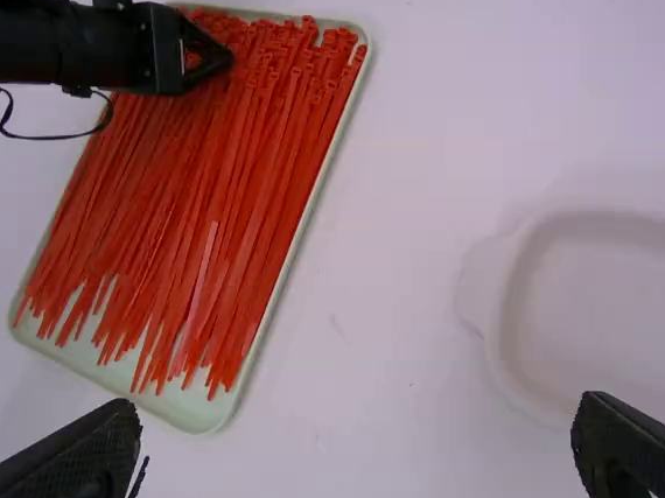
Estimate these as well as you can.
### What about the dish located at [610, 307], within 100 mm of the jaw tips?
nope

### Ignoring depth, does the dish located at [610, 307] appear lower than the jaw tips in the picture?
nope

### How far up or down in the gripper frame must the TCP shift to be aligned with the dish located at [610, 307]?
down: 92 mm

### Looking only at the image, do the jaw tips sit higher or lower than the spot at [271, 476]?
higher

